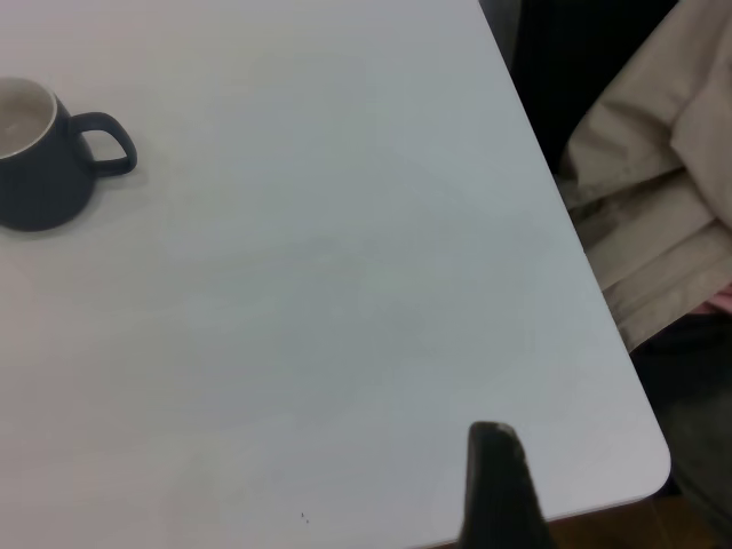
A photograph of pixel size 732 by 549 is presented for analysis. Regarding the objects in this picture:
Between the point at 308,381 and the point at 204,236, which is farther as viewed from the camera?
the point at 204,236

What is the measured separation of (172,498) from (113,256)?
0.625 feet

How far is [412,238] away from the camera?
0.553 metres

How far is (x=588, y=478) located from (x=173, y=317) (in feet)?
1.019

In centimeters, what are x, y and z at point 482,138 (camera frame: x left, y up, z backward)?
(-10.6, 12.3, -60.5)

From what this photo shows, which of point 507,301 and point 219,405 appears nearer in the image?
point 219,405

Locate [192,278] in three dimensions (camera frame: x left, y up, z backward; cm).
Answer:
(12.6, 0.2, -52.7)

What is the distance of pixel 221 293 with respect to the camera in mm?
523

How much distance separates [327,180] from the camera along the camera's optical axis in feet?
1.894

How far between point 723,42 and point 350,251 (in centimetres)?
34.3

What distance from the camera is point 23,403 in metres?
0.476

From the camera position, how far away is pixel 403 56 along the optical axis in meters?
0.648

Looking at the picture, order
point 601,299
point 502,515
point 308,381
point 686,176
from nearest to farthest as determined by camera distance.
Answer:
1. point 502,515
2. point 308,381
3. point 601,299
4. point 686,176

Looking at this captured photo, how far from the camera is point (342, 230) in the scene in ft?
1.818

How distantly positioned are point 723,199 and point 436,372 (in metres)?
0.297

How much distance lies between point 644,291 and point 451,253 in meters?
0.232

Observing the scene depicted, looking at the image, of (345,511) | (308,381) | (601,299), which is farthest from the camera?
(601,299)

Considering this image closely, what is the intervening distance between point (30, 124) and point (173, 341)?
0.191m

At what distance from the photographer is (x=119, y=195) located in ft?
1.840

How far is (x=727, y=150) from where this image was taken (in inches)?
22.65

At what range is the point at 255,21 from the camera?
66.2cm

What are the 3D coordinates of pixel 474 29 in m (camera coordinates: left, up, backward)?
(-0.109, 0.241, -0.670)

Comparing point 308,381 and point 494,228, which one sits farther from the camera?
point 494,228
